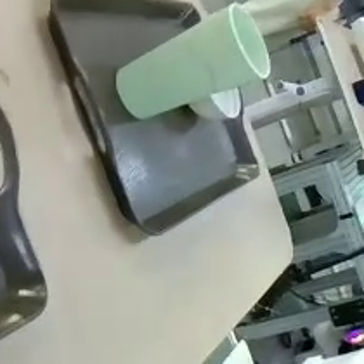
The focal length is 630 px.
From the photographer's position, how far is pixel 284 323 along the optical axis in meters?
2.487

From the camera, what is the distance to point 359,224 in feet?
7.676

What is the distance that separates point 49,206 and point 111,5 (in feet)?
1.008

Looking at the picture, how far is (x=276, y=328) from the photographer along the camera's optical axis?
2501 millimetres

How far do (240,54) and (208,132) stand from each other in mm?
273

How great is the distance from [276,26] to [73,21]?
218.5 centimetres

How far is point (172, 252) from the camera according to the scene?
719 mm

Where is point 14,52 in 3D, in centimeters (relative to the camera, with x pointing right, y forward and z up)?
(-16.0, 58.4, 12.6)

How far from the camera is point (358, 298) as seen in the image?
2396mm

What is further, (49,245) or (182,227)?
(182,227)

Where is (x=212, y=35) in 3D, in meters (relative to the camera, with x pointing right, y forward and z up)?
(0.031, 0.640, 0.152)

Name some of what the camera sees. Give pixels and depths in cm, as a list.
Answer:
- table [143, 311]: 62.8 cm

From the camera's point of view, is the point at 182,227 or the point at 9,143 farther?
the point at 182,227

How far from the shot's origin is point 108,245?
0.614m

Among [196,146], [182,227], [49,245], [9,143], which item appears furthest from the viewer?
[196,146]

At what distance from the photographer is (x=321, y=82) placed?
97.69 inches

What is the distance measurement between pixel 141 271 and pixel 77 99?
193 mm

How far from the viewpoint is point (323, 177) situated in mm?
2498
